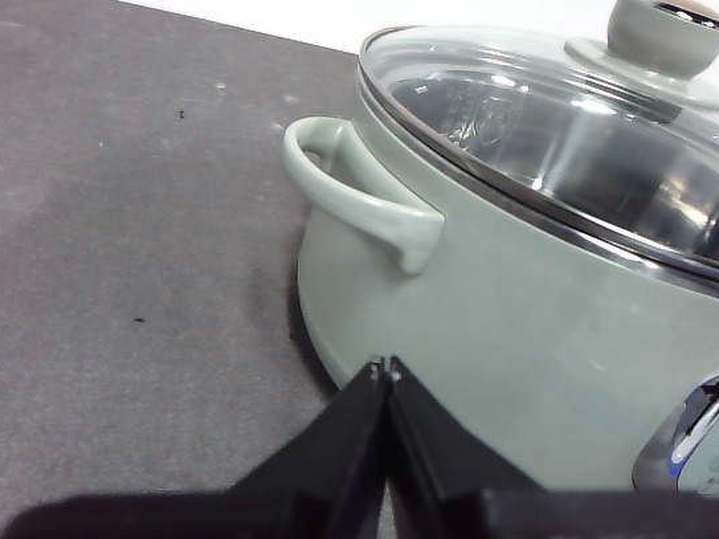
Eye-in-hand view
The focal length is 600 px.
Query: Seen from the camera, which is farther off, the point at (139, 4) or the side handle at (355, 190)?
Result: The point at (139, 4).
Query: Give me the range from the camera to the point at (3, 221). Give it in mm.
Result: 334 mm.
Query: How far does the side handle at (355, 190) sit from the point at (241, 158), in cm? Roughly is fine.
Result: 27 cm.
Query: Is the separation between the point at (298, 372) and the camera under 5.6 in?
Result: No.
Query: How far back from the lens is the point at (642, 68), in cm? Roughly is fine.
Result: 24 cm.
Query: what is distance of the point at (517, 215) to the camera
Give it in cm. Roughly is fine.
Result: 19 cm.
